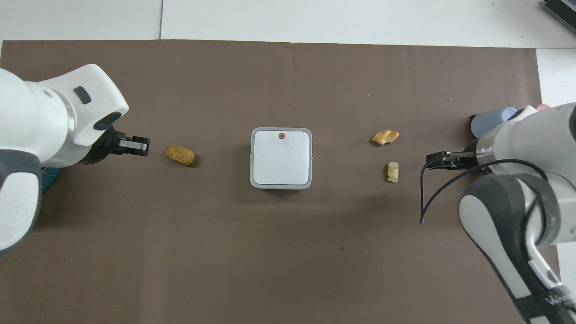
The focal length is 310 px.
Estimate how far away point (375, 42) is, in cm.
93.4
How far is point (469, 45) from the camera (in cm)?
93.4
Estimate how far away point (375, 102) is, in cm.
90.8
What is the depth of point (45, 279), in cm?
82.2
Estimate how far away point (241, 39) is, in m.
0.930
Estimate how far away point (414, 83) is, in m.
0.919
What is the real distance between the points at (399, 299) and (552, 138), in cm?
58.3
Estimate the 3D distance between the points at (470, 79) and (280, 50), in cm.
57.9
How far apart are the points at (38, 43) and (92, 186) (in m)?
0.480
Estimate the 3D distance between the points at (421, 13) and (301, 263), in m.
0.829
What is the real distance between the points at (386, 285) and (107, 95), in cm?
95.7
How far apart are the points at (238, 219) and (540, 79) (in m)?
0.980
